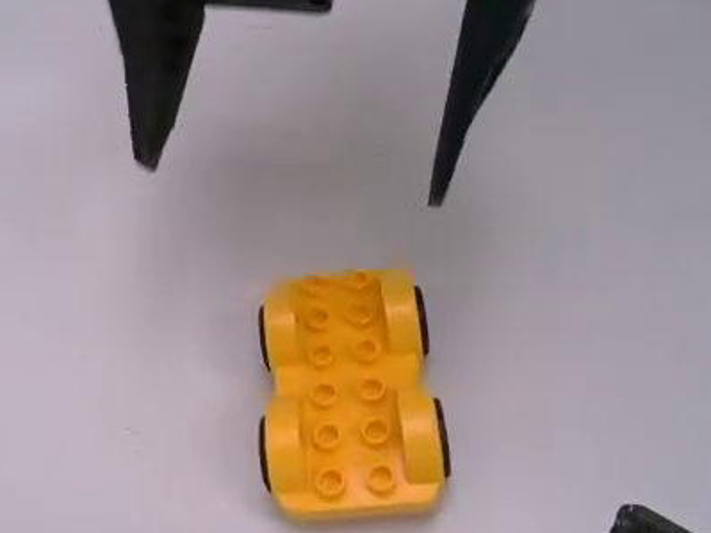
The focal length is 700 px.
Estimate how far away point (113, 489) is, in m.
0.258
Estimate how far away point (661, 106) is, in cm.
32.5
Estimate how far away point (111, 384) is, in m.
0.288
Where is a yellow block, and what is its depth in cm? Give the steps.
Position in the image: (353, 439)
Endpoints: (273, 400), (427, 388)
Size in pixels = √((427 − 273)² + (400 − 388)²) = 154 px
Physical size ≈ 5.2 cm
Distance = focal length × physical size / size in pixels = 700 × 5.2 / 154 = 23.6 cm
